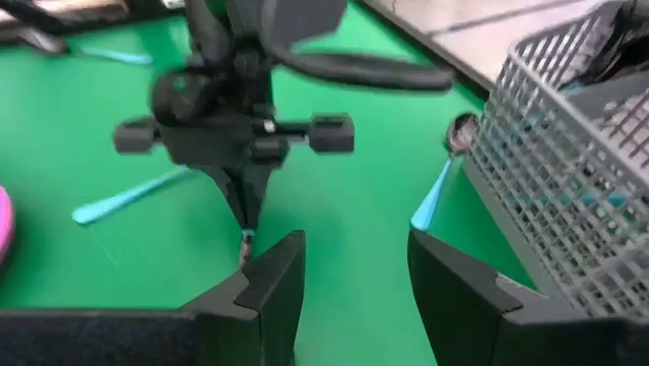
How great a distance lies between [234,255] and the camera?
0.289 meters

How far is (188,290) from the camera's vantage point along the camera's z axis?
0.880 ft

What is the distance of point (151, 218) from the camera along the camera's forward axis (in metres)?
0.313

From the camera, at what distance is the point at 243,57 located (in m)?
0.217

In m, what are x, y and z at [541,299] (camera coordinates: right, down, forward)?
(0.042, 0.023, 0.063)

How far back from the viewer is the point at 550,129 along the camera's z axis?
0.748ft

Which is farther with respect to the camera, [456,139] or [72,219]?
[456,139]

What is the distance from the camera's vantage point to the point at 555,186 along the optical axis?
0.243 m

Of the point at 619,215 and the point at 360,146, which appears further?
the point at 360,146

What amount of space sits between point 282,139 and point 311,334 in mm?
148

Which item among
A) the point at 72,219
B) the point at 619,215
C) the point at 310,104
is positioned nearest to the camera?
the point at 619,215

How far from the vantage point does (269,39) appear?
0.533ft

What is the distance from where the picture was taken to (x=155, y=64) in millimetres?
487

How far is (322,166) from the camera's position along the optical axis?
0.357 metres

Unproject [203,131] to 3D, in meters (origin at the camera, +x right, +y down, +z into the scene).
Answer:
(-0.070, -0.030, 0.191)

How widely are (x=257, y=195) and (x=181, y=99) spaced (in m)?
0.109

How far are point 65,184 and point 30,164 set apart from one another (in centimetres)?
5.8

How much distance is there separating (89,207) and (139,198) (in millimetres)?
45

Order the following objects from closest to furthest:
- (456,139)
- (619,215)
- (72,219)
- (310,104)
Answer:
(619,215), (72,219), (456,139), (310,104)

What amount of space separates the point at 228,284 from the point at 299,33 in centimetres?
14.5

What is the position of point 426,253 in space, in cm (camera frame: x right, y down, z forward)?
(2.8, 1.9, 8.9)

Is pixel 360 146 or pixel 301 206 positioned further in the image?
pixel 360 146

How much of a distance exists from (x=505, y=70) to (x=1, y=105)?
58.3cm
